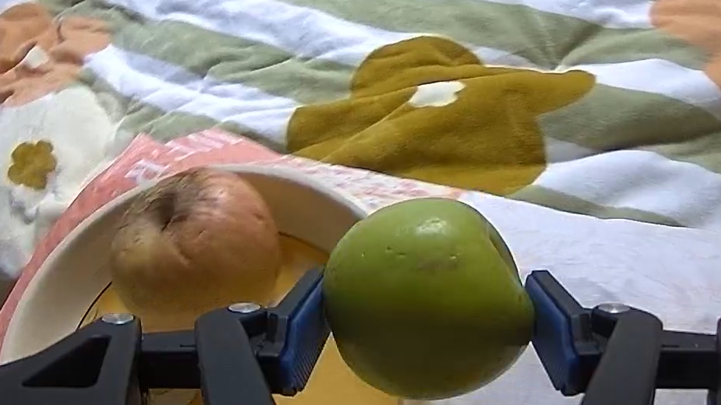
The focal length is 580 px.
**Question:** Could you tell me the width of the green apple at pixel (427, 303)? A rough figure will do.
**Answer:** 4 centimetres or so.

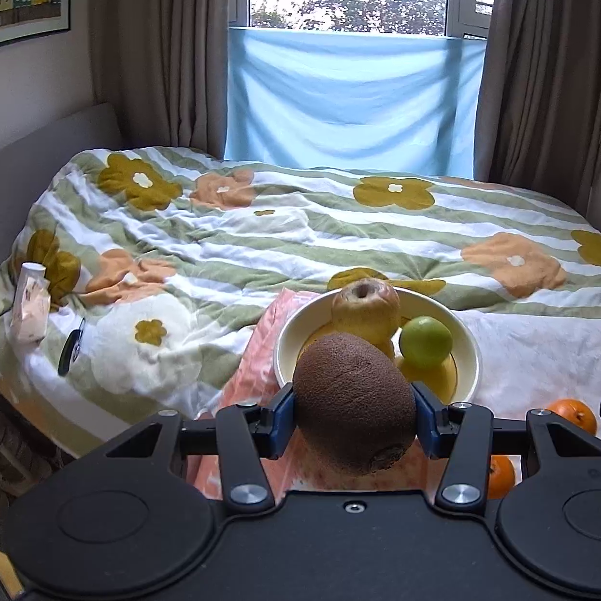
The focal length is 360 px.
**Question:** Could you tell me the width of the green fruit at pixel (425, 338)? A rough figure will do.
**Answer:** 5 centimetres or so.

